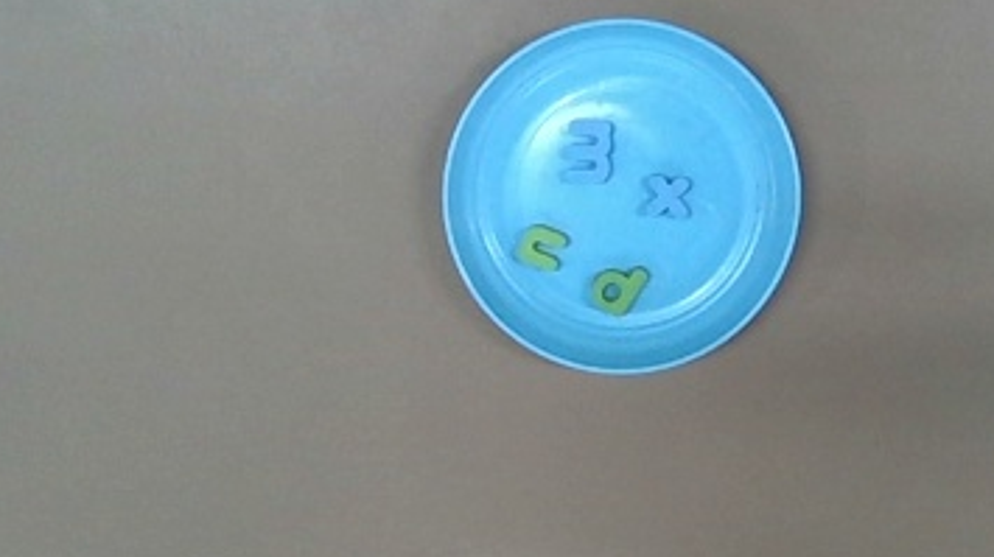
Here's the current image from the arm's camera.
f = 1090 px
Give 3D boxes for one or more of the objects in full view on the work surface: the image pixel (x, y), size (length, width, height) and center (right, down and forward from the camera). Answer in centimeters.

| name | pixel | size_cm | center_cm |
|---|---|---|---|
| blue plate | [623, 197] | [19.6, 19.4, 2.0] | [7.2, -4.6, 61.8] |

